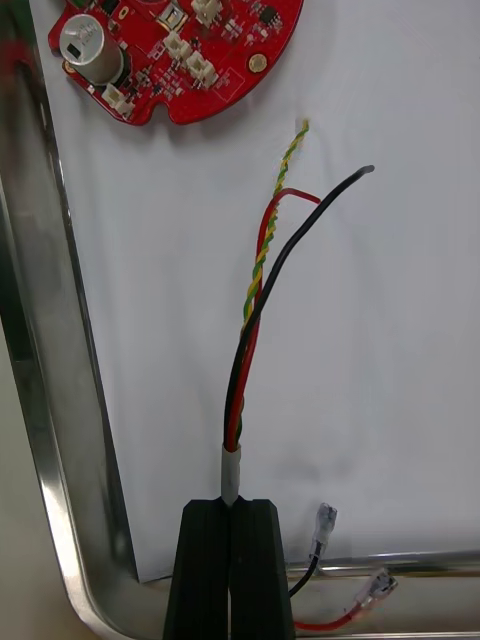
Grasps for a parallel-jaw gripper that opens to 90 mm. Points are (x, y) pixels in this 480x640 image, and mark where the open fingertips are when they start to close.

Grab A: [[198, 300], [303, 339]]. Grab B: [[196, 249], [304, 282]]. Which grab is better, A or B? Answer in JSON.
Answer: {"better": "A", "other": "misses"}

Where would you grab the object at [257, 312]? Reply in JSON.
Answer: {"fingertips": [[221, 298], [286, 326]]}

